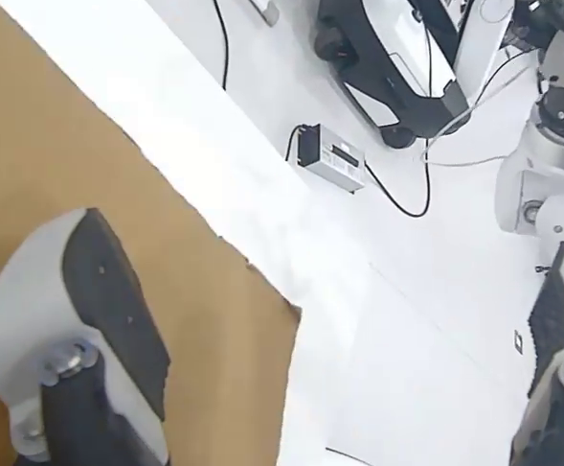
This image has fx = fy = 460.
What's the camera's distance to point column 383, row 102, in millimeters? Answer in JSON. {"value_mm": 1643}
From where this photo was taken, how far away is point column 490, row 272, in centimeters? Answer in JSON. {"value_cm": 240}
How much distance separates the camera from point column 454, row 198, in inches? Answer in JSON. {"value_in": 91}
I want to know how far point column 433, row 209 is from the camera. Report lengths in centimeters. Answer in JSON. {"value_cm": 210}
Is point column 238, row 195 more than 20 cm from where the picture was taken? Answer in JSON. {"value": true}
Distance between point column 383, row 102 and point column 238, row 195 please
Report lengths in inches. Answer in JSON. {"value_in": 55}
